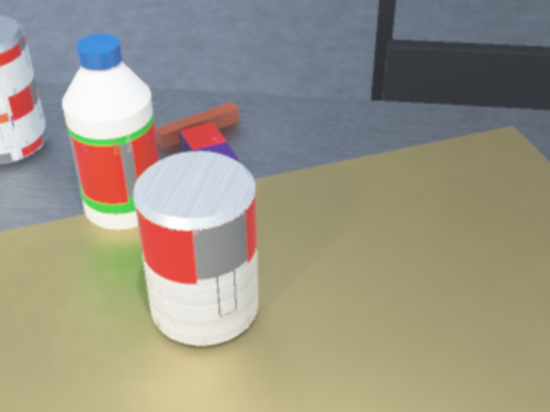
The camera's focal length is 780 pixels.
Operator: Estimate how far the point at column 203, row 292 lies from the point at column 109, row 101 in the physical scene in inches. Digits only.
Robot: 6.2
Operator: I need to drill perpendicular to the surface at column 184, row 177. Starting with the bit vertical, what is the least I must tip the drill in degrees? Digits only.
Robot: 0
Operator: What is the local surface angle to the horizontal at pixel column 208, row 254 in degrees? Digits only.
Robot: 90
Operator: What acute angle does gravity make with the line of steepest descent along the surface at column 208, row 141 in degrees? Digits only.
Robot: 90
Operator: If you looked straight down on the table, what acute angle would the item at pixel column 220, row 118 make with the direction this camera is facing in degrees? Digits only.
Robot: 57
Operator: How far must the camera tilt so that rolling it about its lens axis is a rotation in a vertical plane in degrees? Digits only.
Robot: 40
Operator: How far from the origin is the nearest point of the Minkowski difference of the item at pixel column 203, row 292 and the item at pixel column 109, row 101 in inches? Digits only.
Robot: 2.6
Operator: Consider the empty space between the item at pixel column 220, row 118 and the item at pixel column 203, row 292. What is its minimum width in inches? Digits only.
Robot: 6.3
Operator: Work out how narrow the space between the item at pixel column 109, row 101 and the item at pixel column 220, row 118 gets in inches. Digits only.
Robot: 1.8
